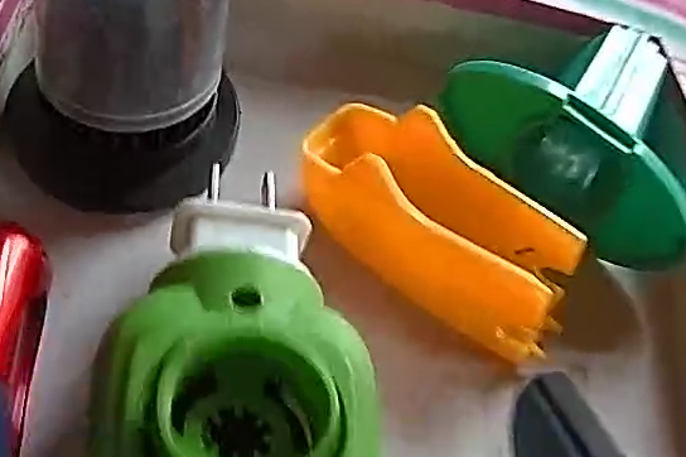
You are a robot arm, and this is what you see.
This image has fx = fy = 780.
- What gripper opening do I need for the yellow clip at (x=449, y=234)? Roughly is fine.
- My estimate is 0.03 m.
